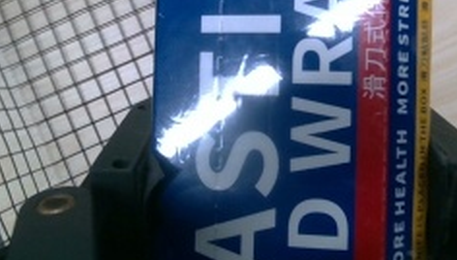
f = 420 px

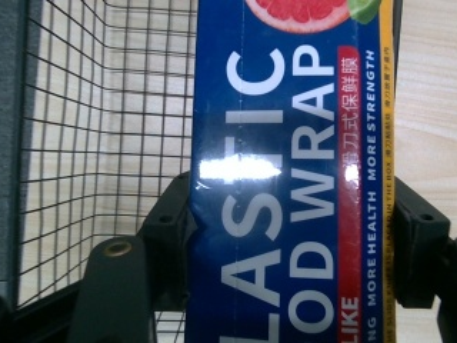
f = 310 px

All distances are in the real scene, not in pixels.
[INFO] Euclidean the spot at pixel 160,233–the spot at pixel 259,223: 0.024 m.
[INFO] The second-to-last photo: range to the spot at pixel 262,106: 0.076 m.
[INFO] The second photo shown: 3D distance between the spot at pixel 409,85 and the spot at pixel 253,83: 0.170 m.
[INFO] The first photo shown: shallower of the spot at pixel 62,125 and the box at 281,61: The box at 281,61.
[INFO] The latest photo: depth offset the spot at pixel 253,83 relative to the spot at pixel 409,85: -0.120 m.
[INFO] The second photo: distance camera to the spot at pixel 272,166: 0.077 m.
